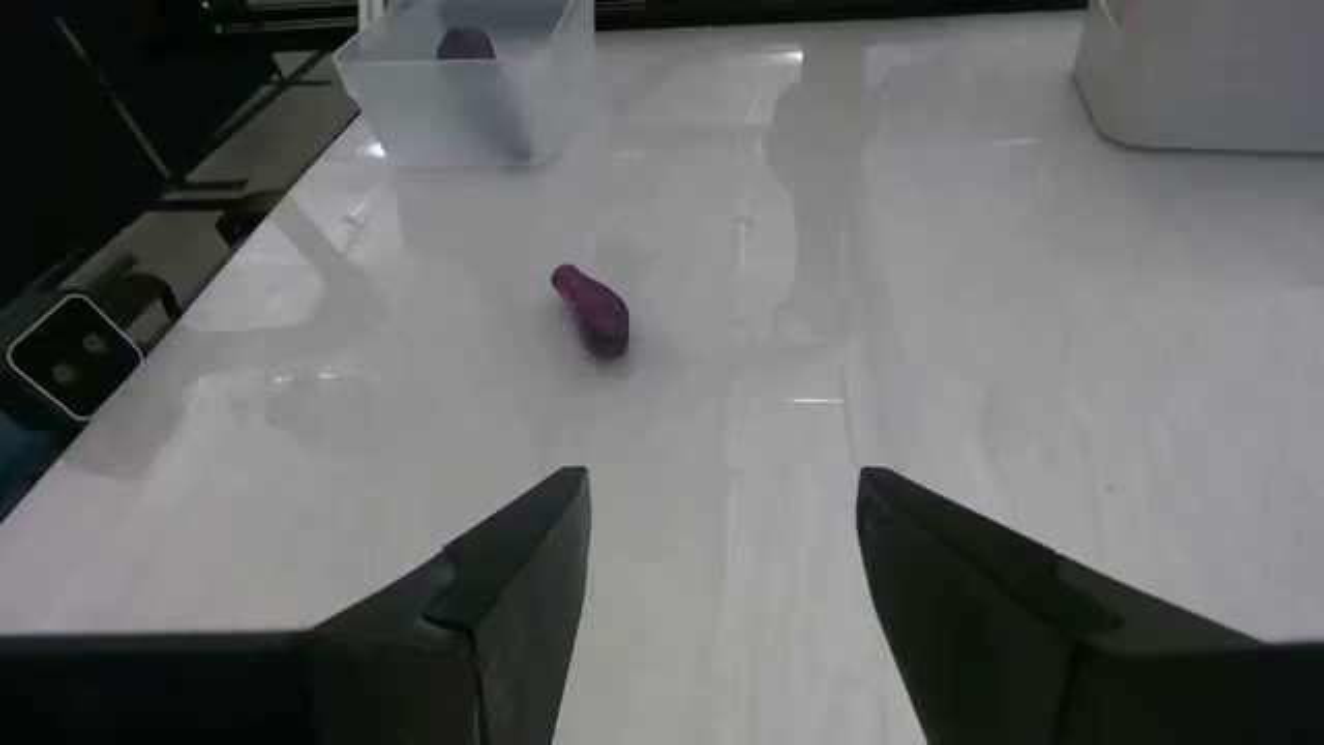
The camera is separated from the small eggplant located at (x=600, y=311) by 28.3 cm.
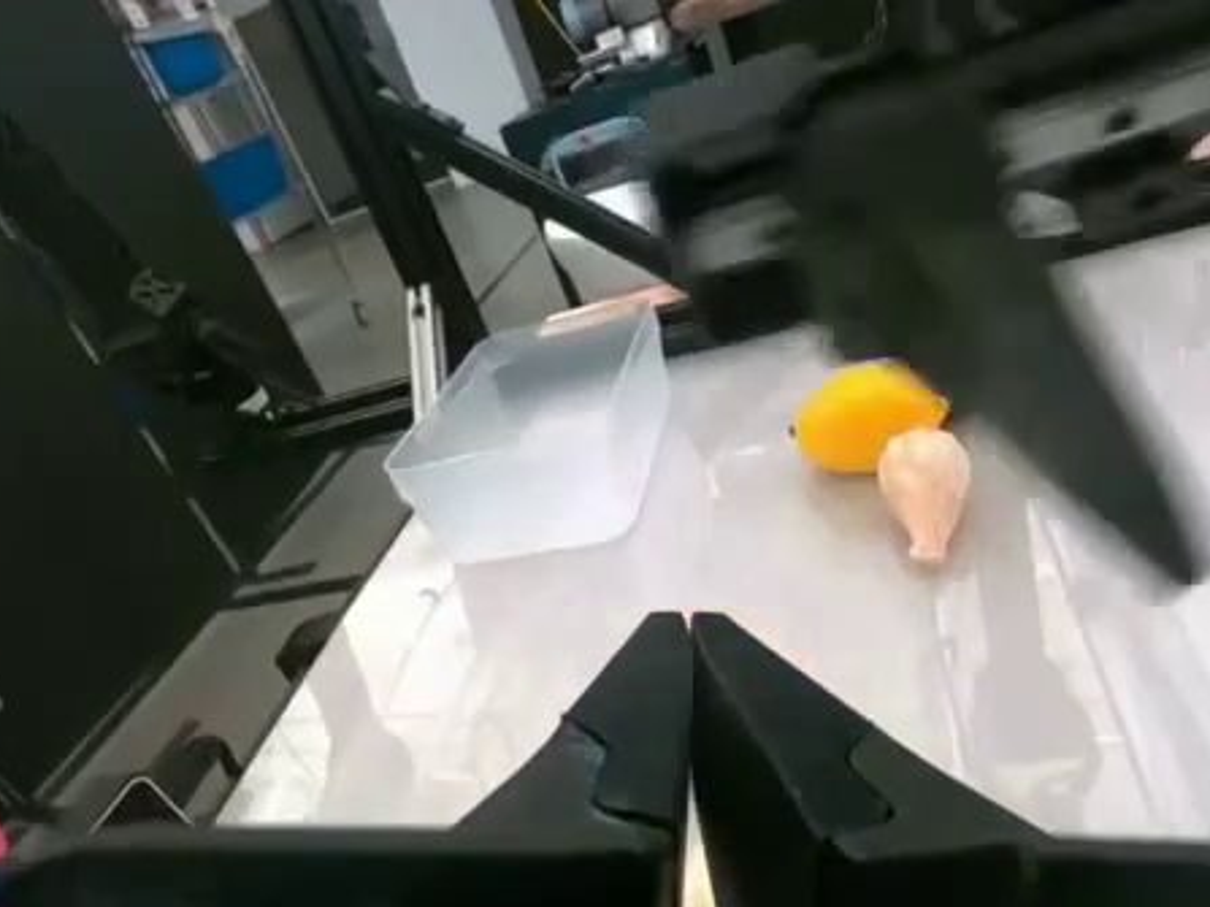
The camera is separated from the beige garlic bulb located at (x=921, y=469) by 35.9 cm.
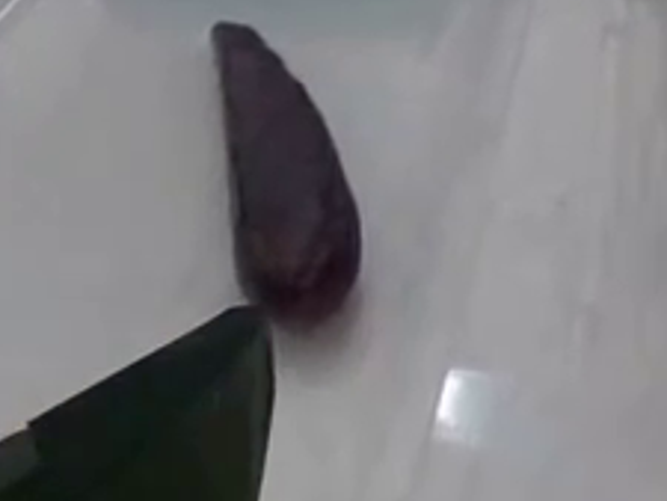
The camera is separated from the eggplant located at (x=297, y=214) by 29.7 cm.
